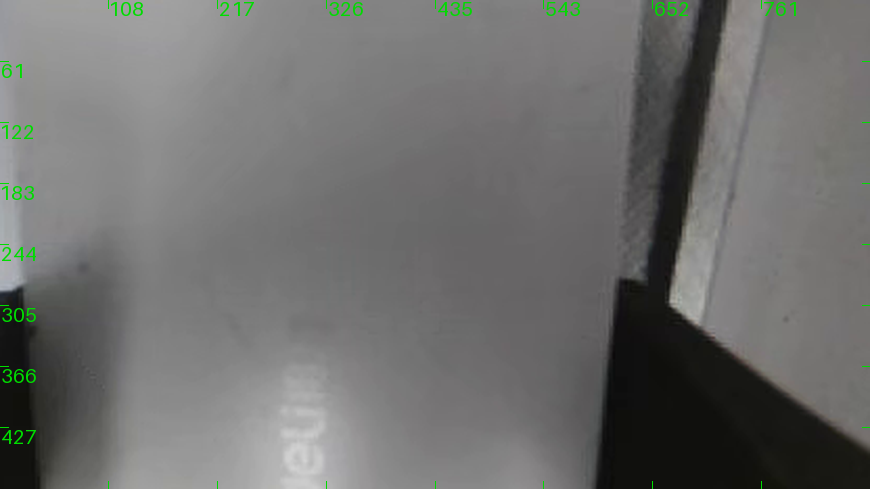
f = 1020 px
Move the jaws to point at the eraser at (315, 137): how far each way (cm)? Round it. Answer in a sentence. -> I'd say 0 cm right and 3 cm up.
